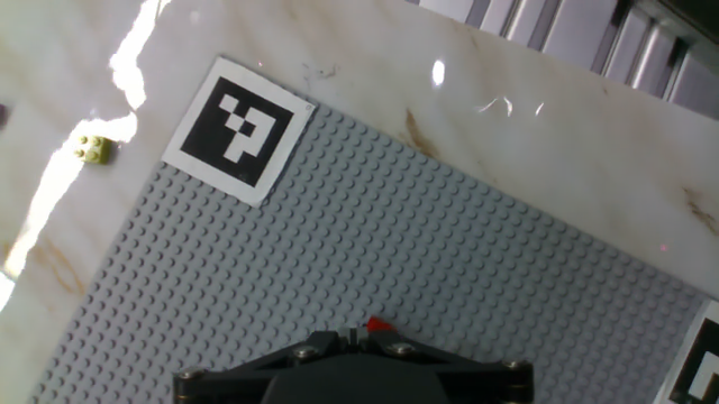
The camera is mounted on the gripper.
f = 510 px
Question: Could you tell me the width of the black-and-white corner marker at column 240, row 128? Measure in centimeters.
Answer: Best guess: 6.6 centimeters.

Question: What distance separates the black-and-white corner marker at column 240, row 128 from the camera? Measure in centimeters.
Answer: 30.1 centimeters from the camera.

